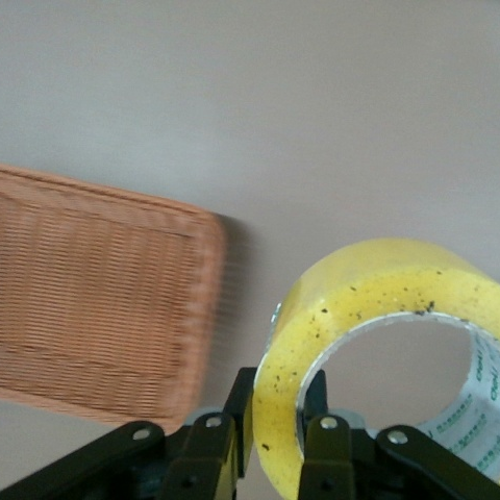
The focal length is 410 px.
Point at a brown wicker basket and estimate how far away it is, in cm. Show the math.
Location: (96, 278)
Opposite edges: (56, 410), (104, 186)
Apparent size = √((104 - 56)² + (410 - 186)²) = 229 px
Real size ≈ 24.5 cm
Distance from the camera = focal length · real size / apparent size = 410 · 24.5 / 229 = 43.9 cm
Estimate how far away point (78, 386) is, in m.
0.45
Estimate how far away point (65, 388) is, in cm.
44.3
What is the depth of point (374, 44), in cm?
44.2
